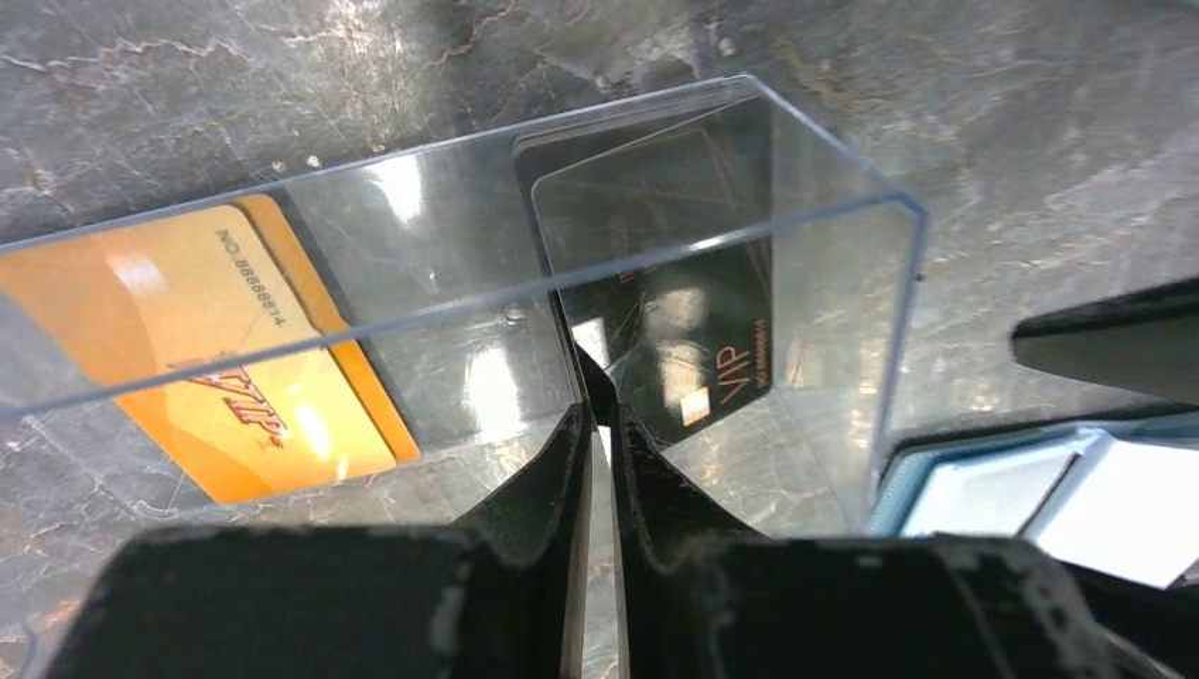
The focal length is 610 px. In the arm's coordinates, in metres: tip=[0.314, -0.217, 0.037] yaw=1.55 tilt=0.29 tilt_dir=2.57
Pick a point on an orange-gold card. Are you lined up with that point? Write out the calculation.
Orange-gold card: at (160, 296)
Where the gripper would land: (585, 347)
Error right in the picture ~ -0.098 m
Error up in the picture ~ 0.029 m
Picture right, in the arm's axes = (cos(yaw), sin(yaw)) = (cos(1.55), sin(1.55)) = (0.021, 1.000)
Picture up, in the arm's axes = (-sin(yaw), cos(yaw)) = (-1.000, 0.021)
Move = error right * picture right + error up * picture up = -0.098 * (0.021, 1.000) + 0.029 * (-1.000, 0.021) = (-0.031, -0.097) m
Goal = tip + move = (0.314, -0.217) + (-0.031, -0.097) = (0.283, -0.314) m
Length of the move = sqrt((-0.031)**2 + (-0.097)**2) = 0.102 m
Lined up (within 0.02 m)? 0.102 >= 0.02, so no
